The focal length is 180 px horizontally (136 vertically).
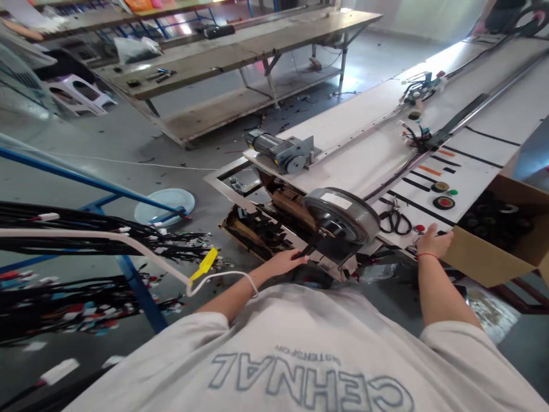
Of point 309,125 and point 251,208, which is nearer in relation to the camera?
point 251,208

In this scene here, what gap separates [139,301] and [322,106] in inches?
105.05

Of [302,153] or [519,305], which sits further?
[519,305]

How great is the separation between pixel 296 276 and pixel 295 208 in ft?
2.232

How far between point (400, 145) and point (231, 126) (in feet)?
6.936

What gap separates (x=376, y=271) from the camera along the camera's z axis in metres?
1.131

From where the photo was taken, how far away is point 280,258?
46.7cm

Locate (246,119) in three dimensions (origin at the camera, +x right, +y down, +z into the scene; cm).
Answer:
(-31.0, -139.0, 229.7)

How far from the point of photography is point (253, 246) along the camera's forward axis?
104.9 cm

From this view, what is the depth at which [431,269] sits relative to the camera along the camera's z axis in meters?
0.349

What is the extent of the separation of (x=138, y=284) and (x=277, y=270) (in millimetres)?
795

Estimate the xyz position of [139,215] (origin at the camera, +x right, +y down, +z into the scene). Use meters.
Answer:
(-1.232, 0.123, 2.012)

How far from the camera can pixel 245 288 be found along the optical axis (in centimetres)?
40.3

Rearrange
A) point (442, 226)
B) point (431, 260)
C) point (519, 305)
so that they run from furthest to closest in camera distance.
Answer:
1. point (519, 305)
2. point (442, 226)
3. point (431, 260)

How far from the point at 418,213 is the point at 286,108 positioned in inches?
96.07

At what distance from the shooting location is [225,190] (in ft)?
2.428

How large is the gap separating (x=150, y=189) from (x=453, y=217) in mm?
2439

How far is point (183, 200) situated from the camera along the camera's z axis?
1800mm

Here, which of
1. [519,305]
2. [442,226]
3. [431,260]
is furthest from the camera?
[519,305]

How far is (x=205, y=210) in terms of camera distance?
189.8 cm

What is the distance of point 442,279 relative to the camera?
0.311 m

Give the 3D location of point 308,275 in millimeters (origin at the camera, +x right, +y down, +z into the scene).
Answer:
(250, 644, 1255)
